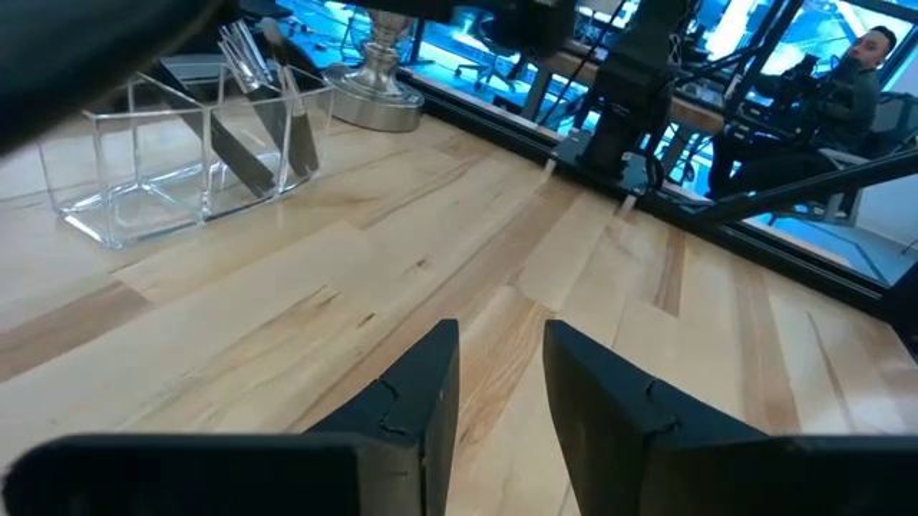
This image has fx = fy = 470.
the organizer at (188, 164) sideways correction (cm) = left 22.5
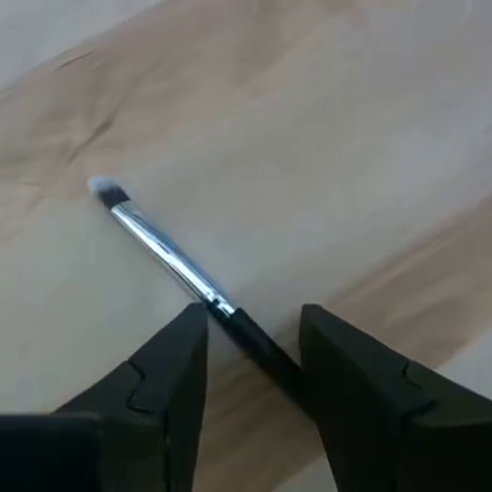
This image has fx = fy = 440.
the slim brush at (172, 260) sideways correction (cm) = left 2.0
